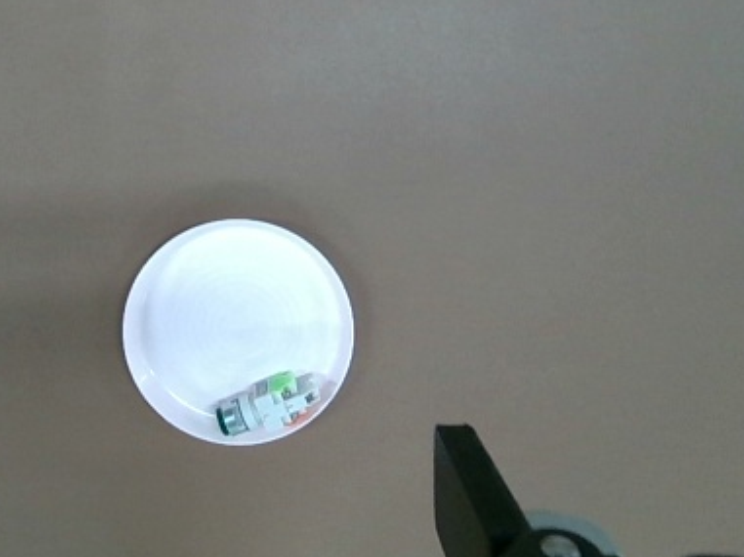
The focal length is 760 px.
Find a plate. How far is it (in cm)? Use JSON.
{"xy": [239, 301], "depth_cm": 61.5}
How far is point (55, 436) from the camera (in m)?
0.631
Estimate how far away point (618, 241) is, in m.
0.611
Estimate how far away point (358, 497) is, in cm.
63.2
